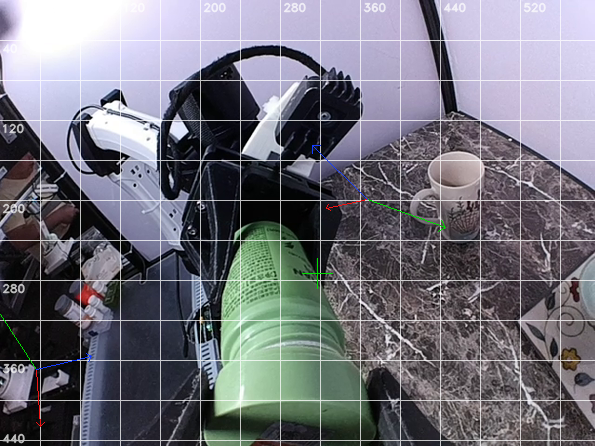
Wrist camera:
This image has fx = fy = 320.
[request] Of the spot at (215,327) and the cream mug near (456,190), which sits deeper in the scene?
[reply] the spot at (215,327)
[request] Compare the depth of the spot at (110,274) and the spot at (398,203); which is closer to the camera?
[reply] the spot at (398,203)
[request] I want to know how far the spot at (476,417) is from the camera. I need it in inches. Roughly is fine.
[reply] approx. 12 inches
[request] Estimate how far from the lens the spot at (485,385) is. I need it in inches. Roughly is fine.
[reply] approx. 13 inches
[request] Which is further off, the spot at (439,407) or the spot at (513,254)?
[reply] the spot at (513,254)
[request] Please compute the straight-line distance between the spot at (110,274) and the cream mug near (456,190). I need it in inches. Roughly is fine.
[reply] approx. 37 inches
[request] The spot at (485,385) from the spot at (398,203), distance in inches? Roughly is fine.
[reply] approx. 16 inches
